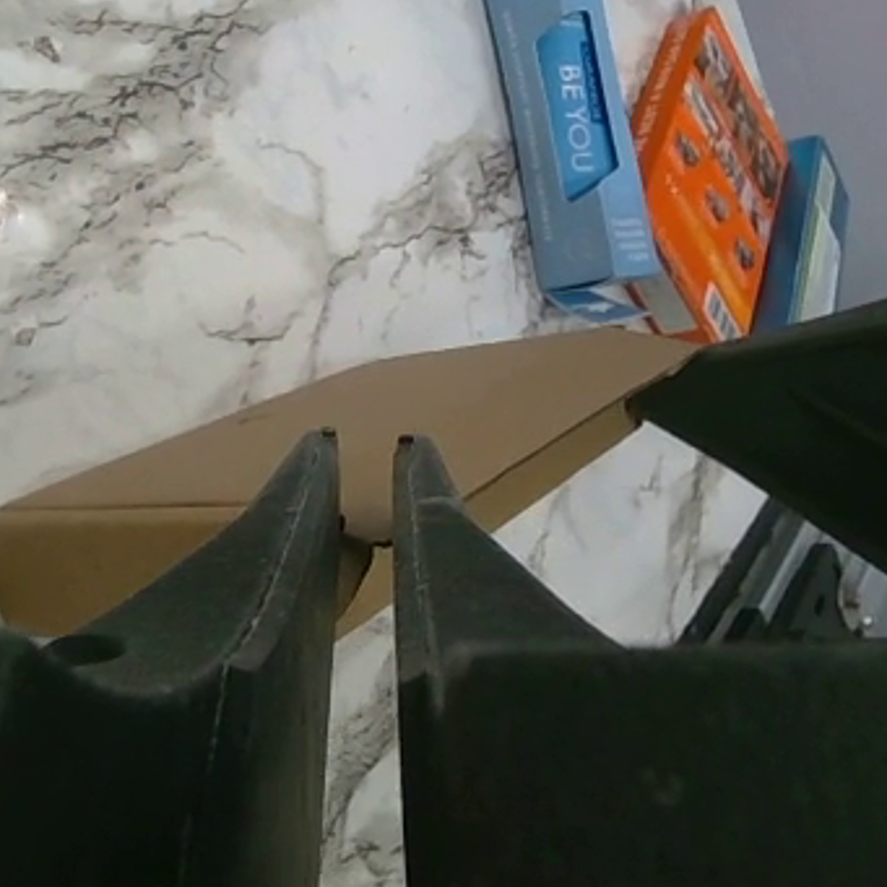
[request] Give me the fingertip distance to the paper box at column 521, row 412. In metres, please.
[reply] about 0.068 m
